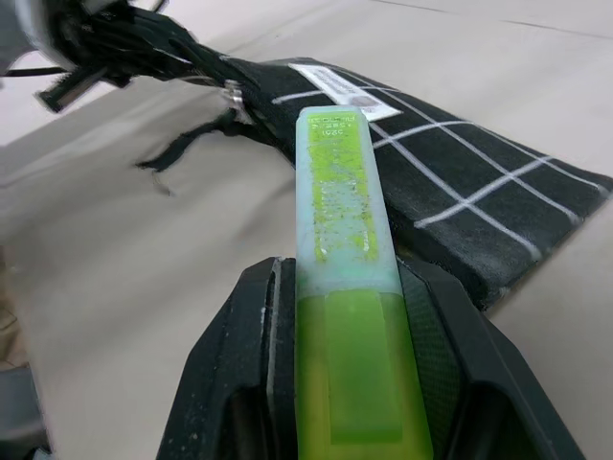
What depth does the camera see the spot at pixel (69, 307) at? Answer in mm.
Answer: Depth: 212 mm.
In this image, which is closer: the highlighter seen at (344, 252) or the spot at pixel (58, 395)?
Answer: The highlighter seen at (344, 252).
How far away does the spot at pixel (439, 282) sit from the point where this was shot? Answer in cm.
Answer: I'd say 7.5 cm.
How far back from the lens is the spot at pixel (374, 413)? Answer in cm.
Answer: That's 6.6 cm.
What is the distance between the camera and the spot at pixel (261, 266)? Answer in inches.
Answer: The camera is 3.4 in from the spot at pixel (261, 266).
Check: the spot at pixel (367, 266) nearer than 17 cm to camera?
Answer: yes
